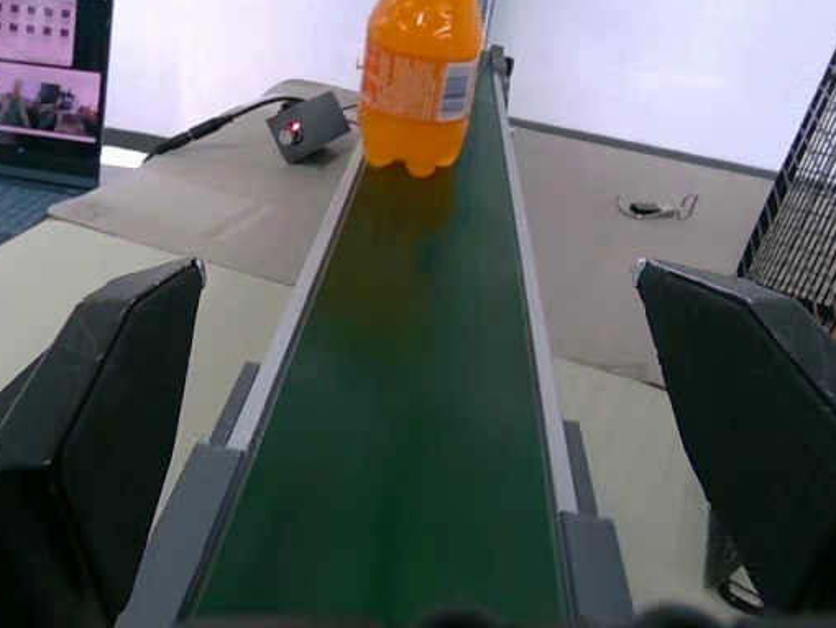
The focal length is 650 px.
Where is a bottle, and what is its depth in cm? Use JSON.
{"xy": [422, 35], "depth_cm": 31.4}
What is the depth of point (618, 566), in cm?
15.0
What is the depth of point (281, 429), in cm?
17.7
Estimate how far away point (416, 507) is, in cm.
16.1
